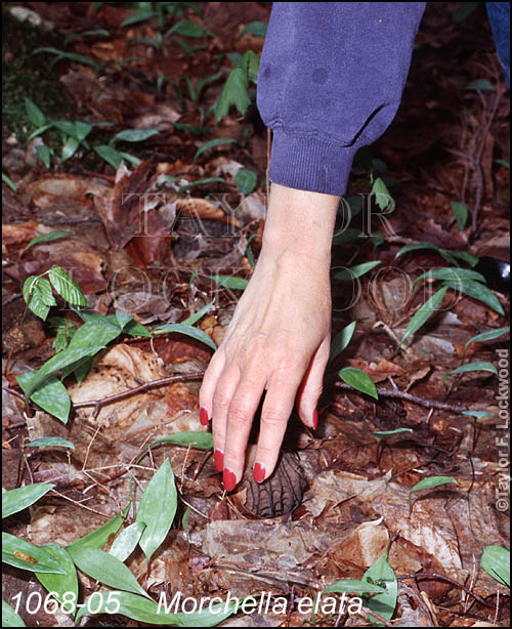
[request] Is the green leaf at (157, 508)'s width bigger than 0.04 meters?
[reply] No
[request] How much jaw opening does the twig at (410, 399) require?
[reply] Roughly 0.006 meters
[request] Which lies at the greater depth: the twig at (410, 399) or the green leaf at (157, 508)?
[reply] The twig
